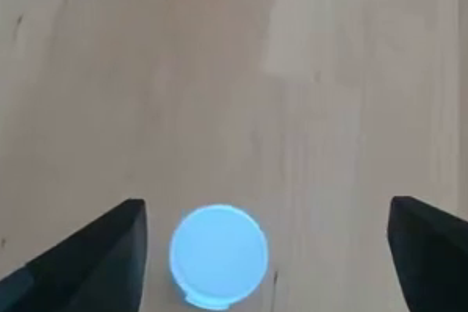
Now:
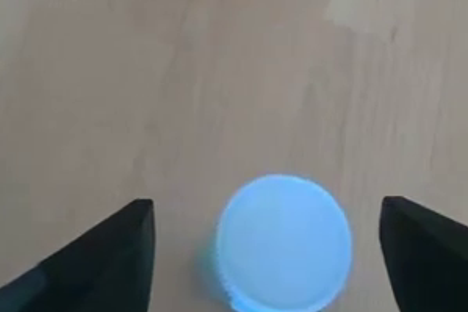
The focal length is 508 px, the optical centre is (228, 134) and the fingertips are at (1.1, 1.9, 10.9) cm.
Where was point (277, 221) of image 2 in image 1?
[213, 239]
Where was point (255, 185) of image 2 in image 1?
[194, 216]
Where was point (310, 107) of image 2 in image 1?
[253, 144]
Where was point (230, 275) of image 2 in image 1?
[183, 278]
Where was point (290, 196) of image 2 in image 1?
[221, 221]
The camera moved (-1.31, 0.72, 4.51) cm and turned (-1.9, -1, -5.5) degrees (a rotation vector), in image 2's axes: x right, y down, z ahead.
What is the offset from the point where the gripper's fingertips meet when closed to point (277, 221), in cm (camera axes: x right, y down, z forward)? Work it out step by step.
Match in image 1: (213, 239)
Lens distortion: small
Corrected for the turn = (213, 239) rotated by (1.9, 1, 5.5) degrees = (213, 220)
Parallax in x = 213 - 277 = -64 px
Pixels from centre = 213 - 228 = -15 px
Depth = (focal length * move right - pixels from centre * move ahead) / parallax = (508 * (-1.31) - (-15) * 4.51) / (-64) = (-665.48 - (-67.65)) / (-64) = -597.83 / (-64) = 9.3 cm
Right of the camera = (x - centre x) * depth / focal length = (277 - 228) * 9.3 / 508 = 0.9 cm
Down from the camera = (y - centre y) * depth / focal length = (221 - 134) * 9.3 / 508 = 1.6 cm
From the fingertips = (right, down, depth) - fingertips = (0.9, 1.6, 9.3) - (1.1, 1.9, 10.9) = (-0.2, -0.3, -1.6) cm
Between the fingers? yes
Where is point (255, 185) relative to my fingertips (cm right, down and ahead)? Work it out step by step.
Match in image 1: (194, 216)
Lens distortion: small
Corrected for the turn = (194, 216) rotated by (1.9, 1, 5.5) degrees = (196, 196)
Parallax in x = 196 - 255 = -59 px
Pixels from centre = 196 - 228 = -32 px
Depth = (focal length * move right - pixels from centre * move ahead) / parallax = (508 * (-1.31) - (-32) * 4.51) / (-59) = (-665.48 - (-144.32)) / (-59) = -521.16 / (-59) = 8.8 cm
Right of the camera = (x - centre x) * depth / focal length = (255 - 228) * 8.8 / 508 = 0.5 cm
Down from the camera = (y - centre y) * depth / focal length = (185 - 134) * 8.8 / 508 = 0.9 cm
From the fingertips = (right, down, depth) - fingertips = (0.5, 0.9, 8.8) - (1.1, 1.9, 10.9) = (-0.6, -1.0, -2.1) cm
Between the fingers? maybe
